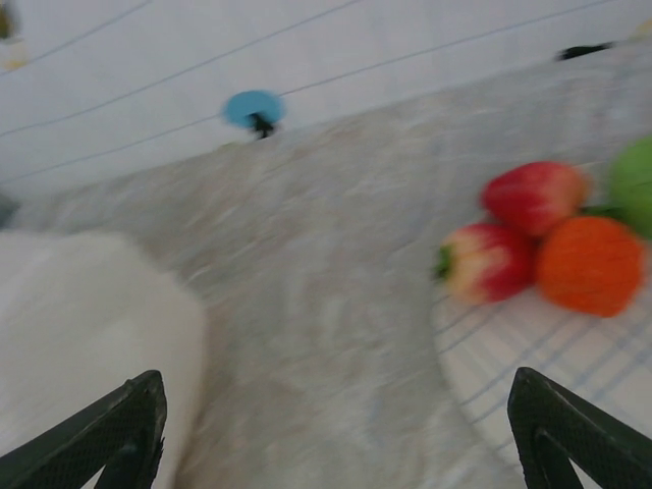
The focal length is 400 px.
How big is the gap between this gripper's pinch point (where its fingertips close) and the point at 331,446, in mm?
230

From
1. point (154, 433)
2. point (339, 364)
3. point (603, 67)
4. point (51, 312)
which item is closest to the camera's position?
point (154, 433)

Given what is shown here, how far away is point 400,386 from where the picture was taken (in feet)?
0.977

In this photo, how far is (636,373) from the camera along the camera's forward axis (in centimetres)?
24.2

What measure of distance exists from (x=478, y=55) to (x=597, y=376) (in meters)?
0.348

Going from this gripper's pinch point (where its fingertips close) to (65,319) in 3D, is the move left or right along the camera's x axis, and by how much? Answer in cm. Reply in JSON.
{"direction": "left", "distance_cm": 14.7}

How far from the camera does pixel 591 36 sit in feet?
1.341

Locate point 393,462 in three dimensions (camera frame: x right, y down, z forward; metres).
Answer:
(0.044, 0.149, 0.273)

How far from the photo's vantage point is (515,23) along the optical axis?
16.00 inches

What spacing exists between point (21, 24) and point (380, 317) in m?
0.522

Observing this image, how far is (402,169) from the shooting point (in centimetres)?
41.2

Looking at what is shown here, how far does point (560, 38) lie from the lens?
0.414m

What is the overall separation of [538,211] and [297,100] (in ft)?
1.112

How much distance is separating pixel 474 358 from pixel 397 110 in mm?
301

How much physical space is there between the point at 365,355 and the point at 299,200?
19.8 centimetres

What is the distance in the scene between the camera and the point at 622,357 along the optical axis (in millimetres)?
249

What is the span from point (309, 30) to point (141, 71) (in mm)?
224

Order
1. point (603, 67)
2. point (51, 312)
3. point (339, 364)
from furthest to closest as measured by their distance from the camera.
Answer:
point (603, 67) → point (339, 364) → point (51, 312)

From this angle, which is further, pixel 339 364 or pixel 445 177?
pixel 445 177

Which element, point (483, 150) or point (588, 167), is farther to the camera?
point (483, 150)

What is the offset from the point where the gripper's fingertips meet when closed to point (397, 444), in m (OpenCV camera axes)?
(0.046, 0.105, 0.183)

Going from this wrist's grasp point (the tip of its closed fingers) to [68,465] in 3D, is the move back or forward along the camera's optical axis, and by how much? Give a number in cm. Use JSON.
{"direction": "back", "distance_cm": 3.3}

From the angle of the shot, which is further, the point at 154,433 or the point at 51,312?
the point at 51,312

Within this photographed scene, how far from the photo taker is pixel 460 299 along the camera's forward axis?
0.281 metres

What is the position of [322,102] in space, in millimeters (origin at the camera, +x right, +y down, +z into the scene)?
(-9, -182, 507)

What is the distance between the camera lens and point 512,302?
0.293 m

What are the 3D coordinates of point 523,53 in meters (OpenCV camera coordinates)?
(0.211, -0.209, 0.431)
